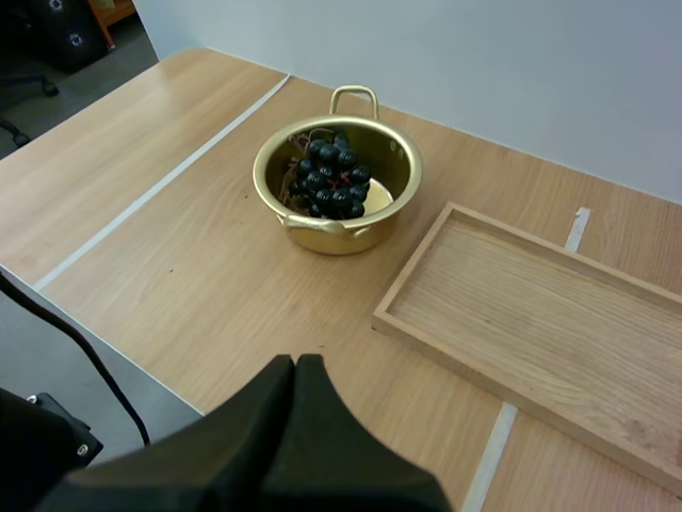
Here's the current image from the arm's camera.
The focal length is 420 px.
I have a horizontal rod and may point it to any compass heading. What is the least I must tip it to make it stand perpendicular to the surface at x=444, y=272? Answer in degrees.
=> 90 degrees
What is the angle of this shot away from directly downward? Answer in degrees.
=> 37 degrees
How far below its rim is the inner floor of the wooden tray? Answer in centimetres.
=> 1.5 centimeters
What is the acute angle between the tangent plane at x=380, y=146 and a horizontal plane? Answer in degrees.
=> 78 degrees
